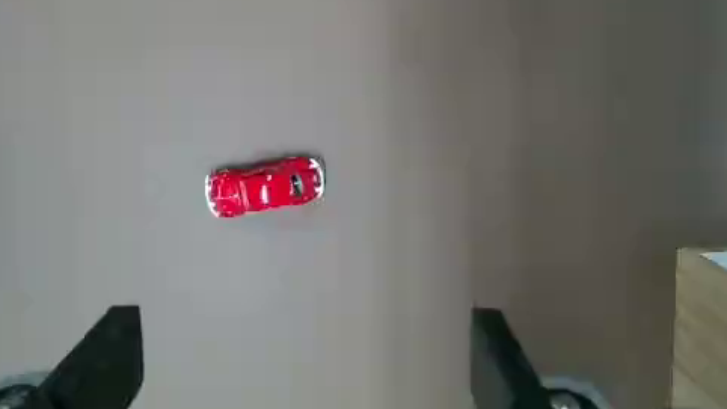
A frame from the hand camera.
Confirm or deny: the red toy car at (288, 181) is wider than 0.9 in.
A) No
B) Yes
B
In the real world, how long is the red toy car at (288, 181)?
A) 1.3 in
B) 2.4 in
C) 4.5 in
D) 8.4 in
C
